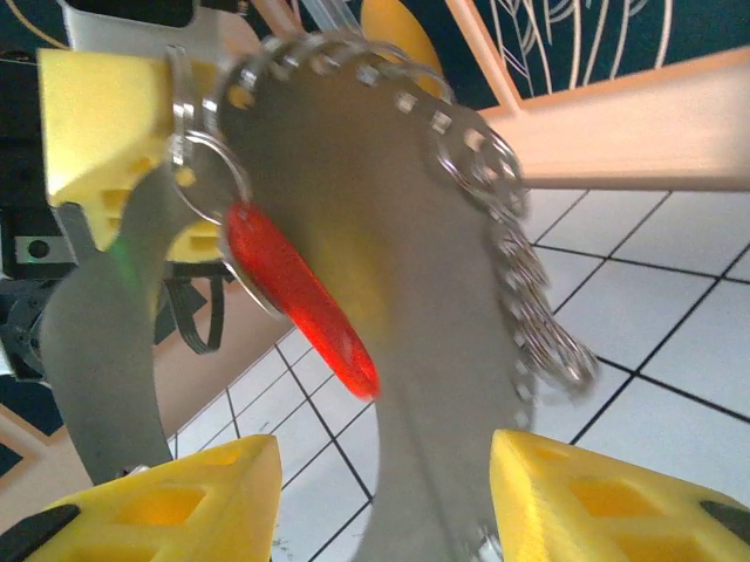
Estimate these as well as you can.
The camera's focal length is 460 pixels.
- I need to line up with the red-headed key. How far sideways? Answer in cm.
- For the fingers to line up with the red-headed key, the hand should shift 2.4cm left.
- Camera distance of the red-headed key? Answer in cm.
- From the viewpoint of this photo, the red-headed key is 8.9cm away.
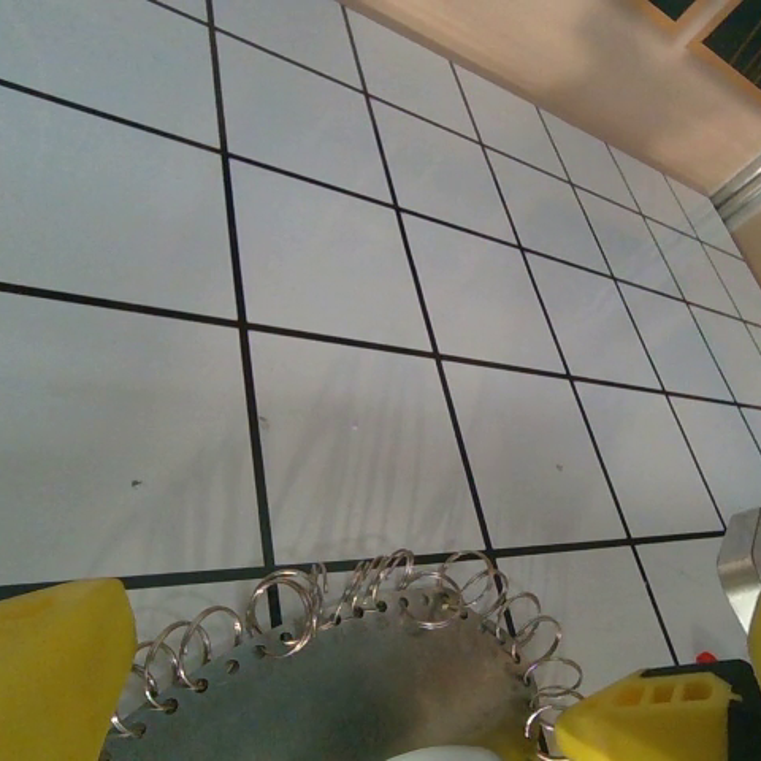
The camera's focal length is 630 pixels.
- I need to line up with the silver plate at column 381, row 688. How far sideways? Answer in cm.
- For the fingers to line up with the silver plate, the hand should shift 1.9cm left.
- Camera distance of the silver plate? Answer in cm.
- From the viewpoint of this photo, the silver plate is 20.9cm away.
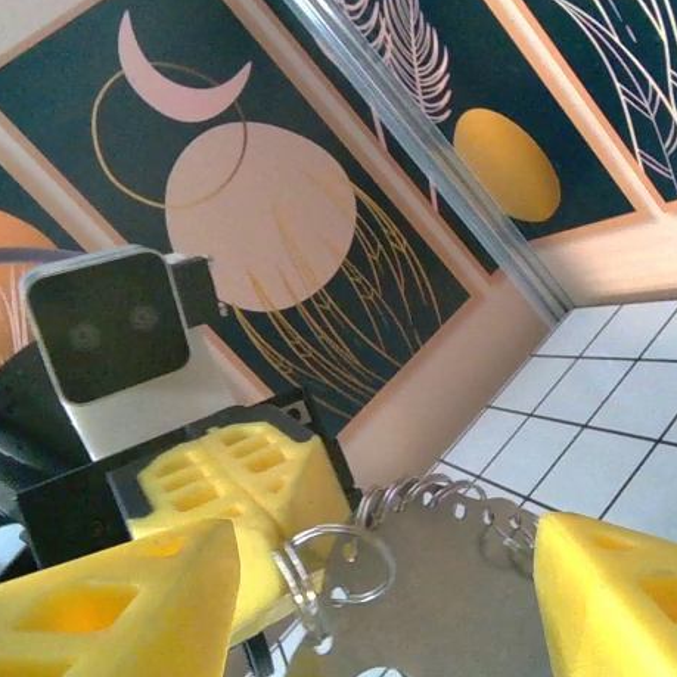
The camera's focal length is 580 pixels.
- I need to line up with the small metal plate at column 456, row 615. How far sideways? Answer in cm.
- For the fingers to line up with the small metal plate at column 456, row 615, the hand should shift 1.5cm right.
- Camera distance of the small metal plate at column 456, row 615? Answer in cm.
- From the viewpoint of this photo, the small metal plate at column 456, row 615 is 11.9cm away.
